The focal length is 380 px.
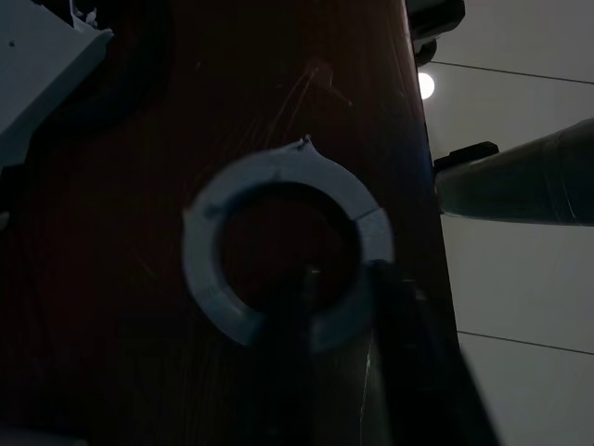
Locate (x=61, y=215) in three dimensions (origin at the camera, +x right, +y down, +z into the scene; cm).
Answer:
(-7.8, -0.2, 12.3)

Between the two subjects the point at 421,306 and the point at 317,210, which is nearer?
the point at 421,306

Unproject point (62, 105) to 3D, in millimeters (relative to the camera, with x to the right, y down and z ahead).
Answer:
(-76, -37, 121)

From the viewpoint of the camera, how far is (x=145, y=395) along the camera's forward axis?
123mm

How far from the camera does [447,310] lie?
0.407ft

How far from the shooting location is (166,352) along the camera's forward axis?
0.404 feet

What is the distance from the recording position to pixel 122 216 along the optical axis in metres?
0.123

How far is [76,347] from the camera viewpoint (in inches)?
4.85

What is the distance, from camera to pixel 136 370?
0.404 ft

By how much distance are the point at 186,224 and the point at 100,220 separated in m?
0.028

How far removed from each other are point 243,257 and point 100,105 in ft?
0.221

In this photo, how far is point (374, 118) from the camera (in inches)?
4.93

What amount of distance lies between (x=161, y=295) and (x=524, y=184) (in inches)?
13.58

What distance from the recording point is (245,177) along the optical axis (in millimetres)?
120

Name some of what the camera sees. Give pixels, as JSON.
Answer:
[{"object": "white ring", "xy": [283, 243]}]

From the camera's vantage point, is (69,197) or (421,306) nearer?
(421,306)

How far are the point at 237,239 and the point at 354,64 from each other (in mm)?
70
